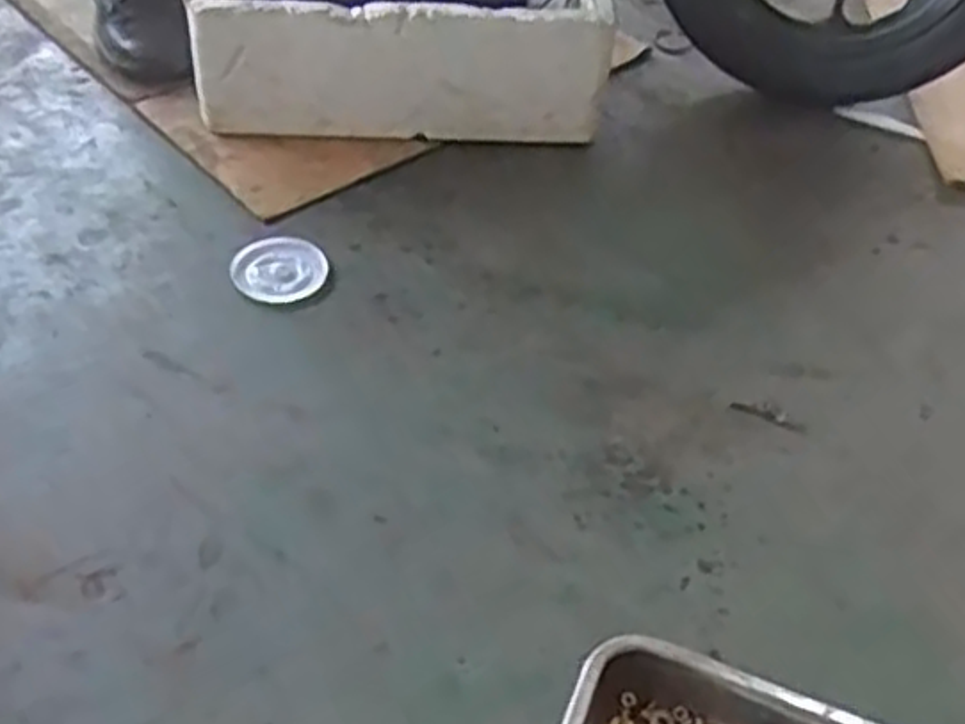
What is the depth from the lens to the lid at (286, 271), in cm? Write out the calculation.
Edge pixels: (229, 271), (330, 271)
Physical span across the line of sight ≈ 10.0 cm
Apparent span = 330 − 229 = 101 px
Focal length ≈ 1090 px
Distance from the camera = focal length × physical span / apparent span = 1090 × 10.0 / 101 = 107.9 cm
